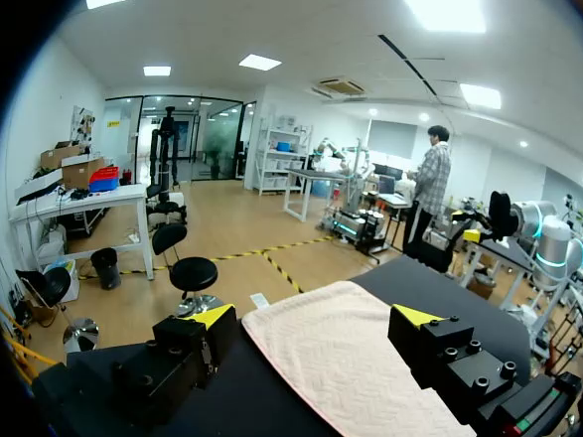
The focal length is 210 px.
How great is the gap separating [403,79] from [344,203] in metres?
2.017

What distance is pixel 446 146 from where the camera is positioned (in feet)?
5.706

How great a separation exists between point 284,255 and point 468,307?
69.37 inches

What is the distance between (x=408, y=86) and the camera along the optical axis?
7.479 ft

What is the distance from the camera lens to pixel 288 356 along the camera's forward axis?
0.318 metres

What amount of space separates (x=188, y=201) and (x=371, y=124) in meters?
4.278

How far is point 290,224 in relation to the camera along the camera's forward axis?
286.9 cm

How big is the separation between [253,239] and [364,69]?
8.629 ft

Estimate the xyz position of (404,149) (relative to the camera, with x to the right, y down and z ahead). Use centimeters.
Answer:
(239.7, -152.5, 389.3)

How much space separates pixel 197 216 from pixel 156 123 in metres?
2.281

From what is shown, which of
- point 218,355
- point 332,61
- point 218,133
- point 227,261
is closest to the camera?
point 218,355

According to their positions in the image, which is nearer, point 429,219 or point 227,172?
point 429,219

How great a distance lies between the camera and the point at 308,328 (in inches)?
15.40

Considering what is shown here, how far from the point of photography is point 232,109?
3909 mm

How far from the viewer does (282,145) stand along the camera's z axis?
381.0 cm

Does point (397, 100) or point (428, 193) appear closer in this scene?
point (428, 193)

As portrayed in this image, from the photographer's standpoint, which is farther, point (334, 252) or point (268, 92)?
point (268, 92)

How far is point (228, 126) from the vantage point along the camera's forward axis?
13.239 feet

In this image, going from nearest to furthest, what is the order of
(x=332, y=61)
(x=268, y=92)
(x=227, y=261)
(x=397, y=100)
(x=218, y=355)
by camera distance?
(x=218, y=355)
(x=227, y=261)
(x=332, y=61)
(x=397, y=100)
(x=268, y=92)

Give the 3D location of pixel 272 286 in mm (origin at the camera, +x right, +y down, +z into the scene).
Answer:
(-157, 543, 1625)

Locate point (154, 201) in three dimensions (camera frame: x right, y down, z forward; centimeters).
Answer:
(-161.0, -21.9, 208.5)

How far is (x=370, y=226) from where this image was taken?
7.861 ft

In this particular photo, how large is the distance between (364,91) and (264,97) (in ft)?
5.633
